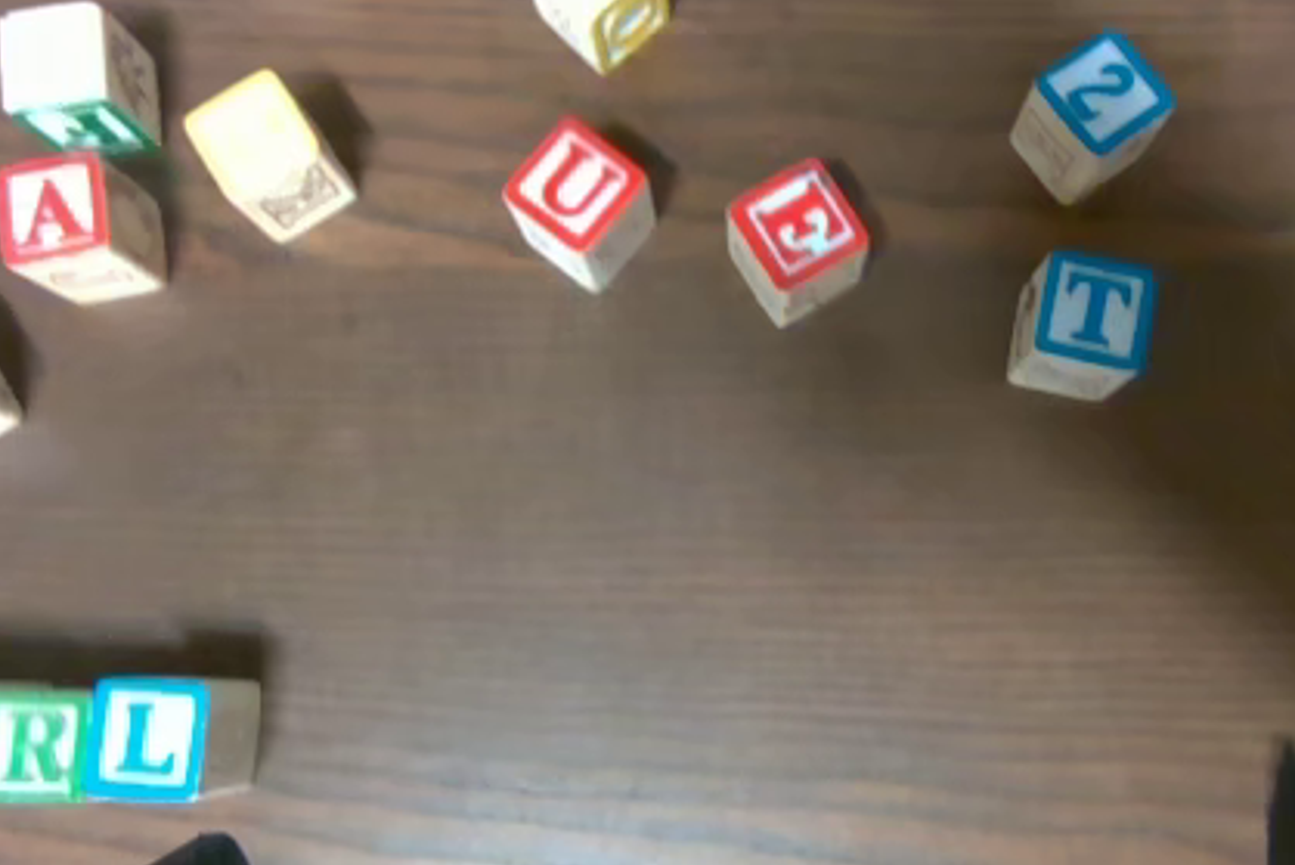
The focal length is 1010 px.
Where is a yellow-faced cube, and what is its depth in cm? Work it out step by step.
Position in the image: (277, 172)
Opposite edges: (223, 191), (314, 127)
Apparent size = sqrt((314 - 223)^2 + (191 - 127)^2) = 111 px
Actual size: about 3.1 cm
Depth = focal length * actual size / apparent size = 1010 * 3.1 / 111 = 28.2 cm
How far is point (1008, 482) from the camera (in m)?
0.297
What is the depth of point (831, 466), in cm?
29.8
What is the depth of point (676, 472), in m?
0.298
